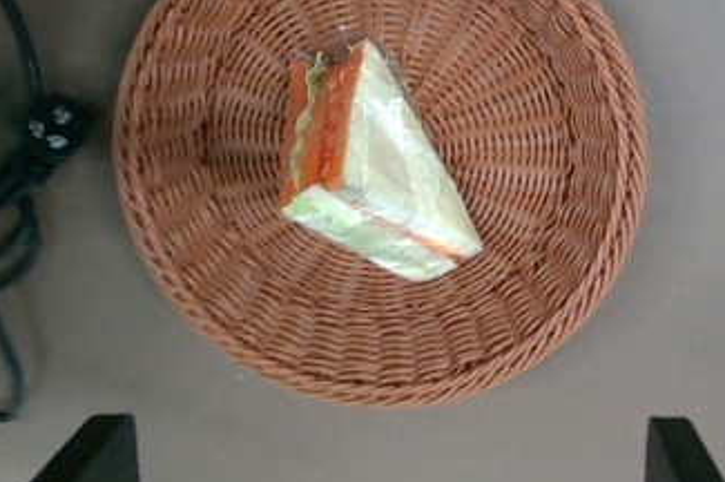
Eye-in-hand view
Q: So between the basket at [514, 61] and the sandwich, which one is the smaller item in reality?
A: sandwich
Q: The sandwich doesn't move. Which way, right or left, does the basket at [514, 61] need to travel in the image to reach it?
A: left
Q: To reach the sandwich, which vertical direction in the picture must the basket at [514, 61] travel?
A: down
